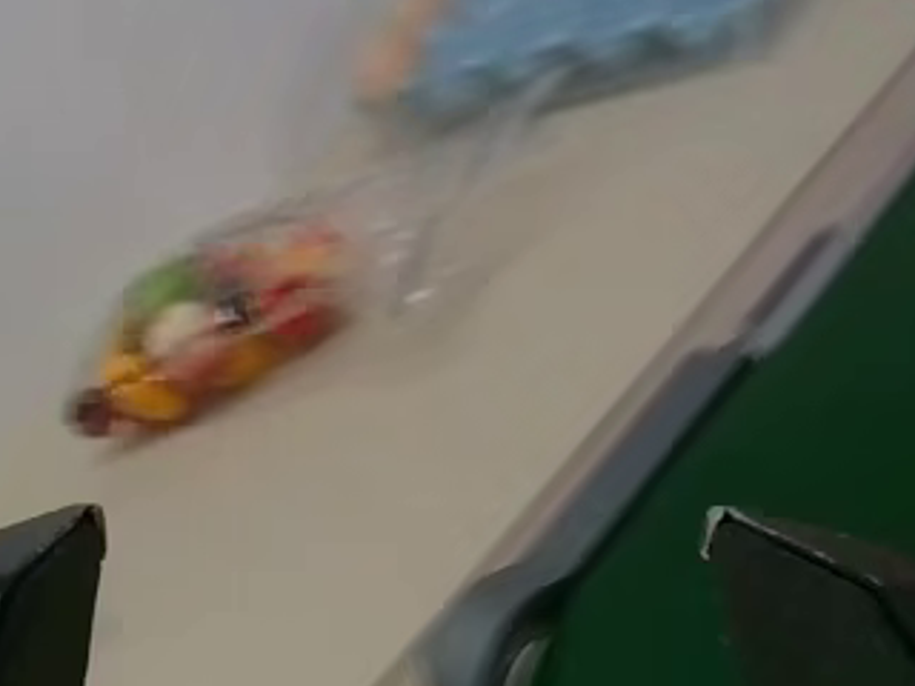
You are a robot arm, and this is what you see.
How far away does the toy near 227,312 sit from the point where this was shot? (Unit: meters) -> 0.496m
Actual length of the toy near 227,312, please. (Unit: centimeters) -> 16.0cm
